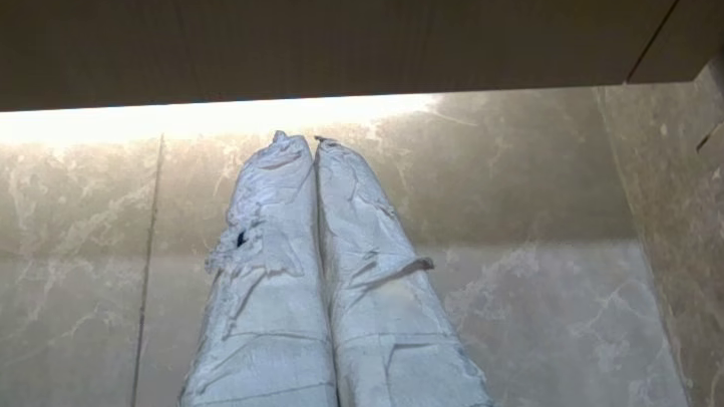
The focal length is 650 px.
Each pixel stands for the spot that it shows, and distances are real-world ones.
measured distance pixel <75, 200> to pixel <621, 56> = 55.9 centimeters.
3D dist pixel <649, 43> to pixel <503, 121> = 24.8 centimeters.
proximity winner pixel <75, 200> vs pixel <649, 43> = Pixel <649, 43>.
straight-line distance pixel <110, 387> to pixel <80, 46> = 32.7 centimeters.
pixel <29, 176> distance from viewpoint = 70.6 centimeters.
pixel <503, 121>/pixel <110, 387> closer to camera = Pixel <110, 387>.
